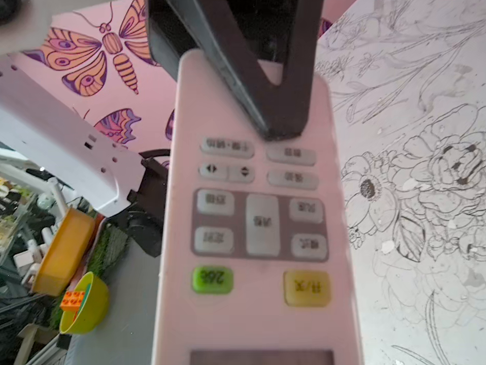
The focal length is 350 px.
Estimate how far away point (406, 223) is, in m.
0.294
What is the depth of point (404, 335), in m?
0.254
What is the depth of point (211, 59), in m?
0.115
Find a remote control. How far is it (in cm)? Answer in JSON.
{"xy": [260, 278], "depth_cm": 9.2}
